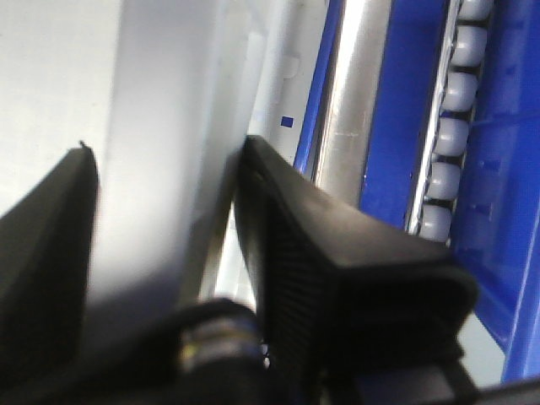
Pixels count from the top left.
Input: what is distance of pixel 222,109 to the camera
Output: Its depth is about 9.1 cm.
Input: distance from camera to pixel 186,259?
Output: Roughly 8.3 cm from the viewpoint.
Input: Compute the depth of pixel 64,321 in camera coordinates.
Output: Roughly 8.5 cm.
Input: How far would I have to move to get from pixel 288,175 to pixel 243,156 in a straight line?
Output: Close to 2.1 cm.
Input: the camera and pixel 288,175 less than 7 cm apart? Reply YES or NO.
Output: NO
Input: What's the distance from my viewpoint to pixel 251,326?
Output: It's roughly 6.1 cm from the lens.
